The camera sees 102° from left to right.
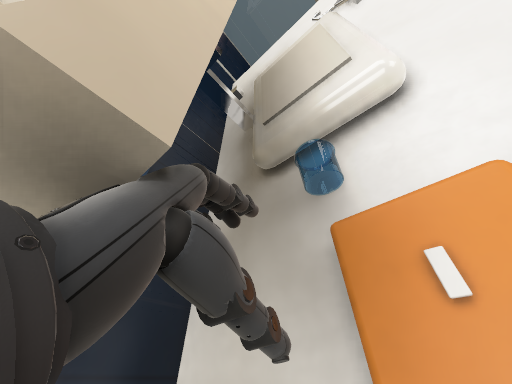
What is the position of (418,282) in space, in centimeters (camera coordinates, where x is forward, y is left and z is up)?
(22.8, -17.7, -9.8)

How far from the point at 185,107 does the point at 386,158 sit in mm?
440

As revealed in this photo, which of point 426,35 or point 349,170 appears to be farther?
point 426,35

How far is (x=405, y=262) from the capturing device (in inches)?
9.62

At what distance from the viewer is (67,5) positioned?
6.8cm

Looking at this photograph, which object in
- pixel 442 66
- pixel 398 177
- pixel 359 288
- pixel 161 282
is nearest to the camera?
pixel 359 288

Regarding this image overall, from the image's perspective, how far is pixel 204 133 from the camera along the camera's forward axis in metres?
1.318

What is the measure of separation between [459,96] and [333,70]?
270 mm

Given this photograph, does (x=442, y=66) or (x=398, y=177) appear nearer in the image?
(x=398, y=177)

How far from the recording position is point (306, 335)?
1.152 feet

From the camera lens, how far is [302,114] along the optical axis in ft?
1.789

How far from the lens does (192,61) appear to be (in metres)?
0.118

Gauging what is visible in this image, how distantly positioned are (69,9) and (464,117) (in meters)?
0.517

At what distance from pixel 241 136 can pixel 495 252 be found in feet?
2.900

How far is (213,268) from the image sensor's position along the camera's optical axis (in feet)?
0.284

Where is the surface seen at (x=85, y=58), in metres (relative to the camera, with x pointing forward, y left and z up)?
(0.064, 0.052, 0.041)

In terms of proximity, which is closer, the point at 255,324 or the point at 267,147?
the point at 255,324

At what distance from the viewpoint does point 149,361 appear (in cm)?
59.8

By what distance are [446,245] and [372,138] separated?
304 mm

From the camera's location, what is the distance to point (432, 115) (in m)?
0.402

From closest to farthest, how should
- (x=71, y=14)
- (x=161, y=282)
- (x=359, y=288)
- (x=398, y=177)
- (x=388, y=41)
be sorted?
(x=71, y=14) < (x=359, y=288) < (x=398, y=177) < (x=388, y=41) < (x=161, y=282)

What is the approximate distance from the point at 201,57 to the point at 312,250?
0.387m

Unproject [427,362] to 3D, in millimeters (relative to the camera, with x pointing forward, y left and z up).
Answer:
(194, -159, -158)
